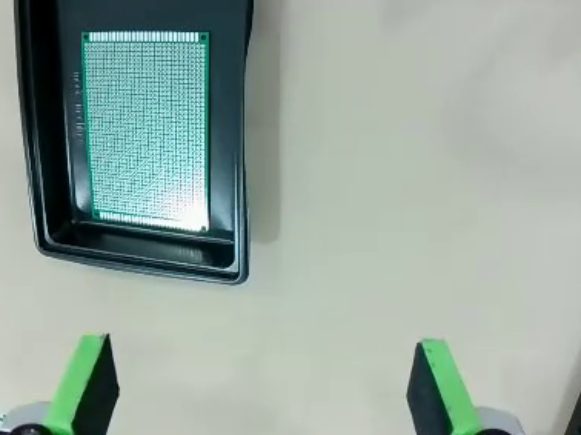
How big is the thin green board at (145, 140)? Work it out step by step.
Real span ≈ 12.0 cm
Edges: (145, 31), (145, 225)
Apparent span = 225 - 31 = 194 px
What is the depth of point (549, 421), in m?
0.326
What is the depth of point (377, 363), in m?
0.340
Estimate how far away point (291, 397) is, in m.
0.367
